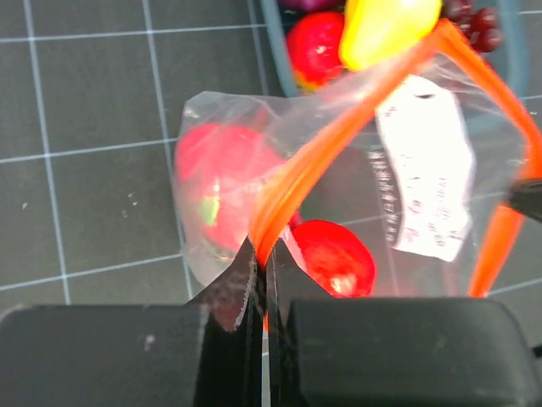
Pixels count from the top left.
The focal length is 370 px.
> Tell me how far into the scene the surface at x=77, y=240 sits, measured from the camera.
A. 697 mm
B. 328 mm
B
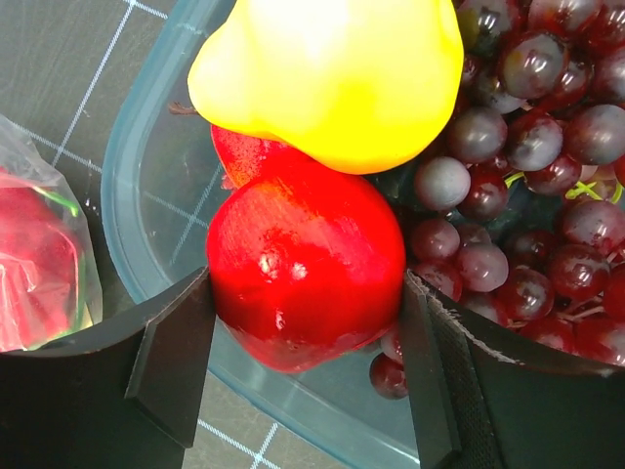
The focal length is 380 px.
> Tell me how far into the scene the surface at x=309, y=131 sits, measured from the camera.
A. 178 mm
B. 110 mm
B
